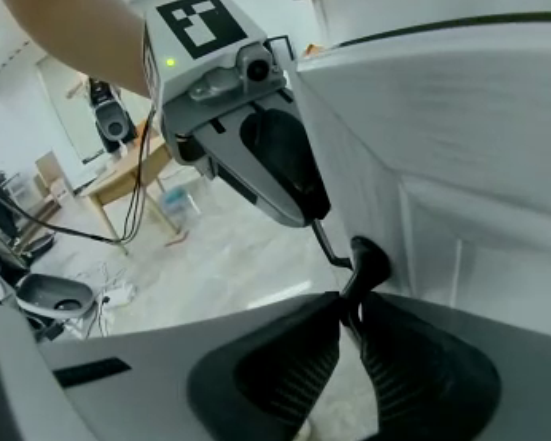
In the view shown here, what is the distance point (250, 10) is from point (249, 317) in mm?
4142

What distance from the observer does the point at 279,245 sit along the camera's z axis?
3.445 ft

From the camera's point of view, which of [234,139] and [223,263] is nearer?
[234,139]

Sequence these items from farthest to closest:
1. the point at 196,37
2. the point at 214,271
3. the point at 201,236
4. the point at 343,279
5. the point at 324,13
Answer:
the point at 201,236
the point at 214,271
the point at 343,279
the point at 324,13
the point at 196,37

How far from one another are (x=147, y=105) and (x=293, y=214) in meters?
4.45

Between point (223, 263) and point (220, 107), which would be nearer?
point (220, 107)

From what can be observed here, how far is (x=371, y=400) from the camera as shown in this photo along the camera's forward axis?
492 millimetres

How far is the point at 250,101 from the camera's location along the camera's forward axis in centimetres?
17.8

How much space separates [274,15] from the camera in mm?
2850

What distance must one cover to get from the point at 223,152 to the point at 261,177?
0.106ft

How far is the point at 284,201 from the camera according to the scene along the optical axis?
16.5 cm

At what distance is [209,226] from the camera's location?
55.19 inches

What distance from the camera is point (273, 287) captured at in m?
0.89

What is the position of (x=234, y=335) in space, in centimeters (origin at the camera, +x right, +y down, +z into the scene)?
(-1.5, 3.8, 8.2)

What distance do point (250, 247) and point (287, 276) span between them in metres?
0.27

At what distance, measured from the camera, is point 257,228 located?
1215 mm

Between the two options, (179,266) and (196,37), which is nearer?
(196,37)

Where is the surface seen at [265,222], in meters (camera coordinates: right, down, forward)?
(-0.052, 0.008, 1.234)

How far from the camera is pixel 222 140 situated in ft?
0.55

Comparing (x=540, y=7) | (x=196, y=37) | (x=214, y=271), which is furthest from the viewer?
(x=214, y=271)

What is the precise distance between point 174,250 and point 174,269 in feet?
0.53

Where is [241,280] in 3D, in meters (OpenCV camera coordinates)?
(-0.136, 0.235, 0.982)

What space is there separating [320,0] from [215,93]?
0.27 metres
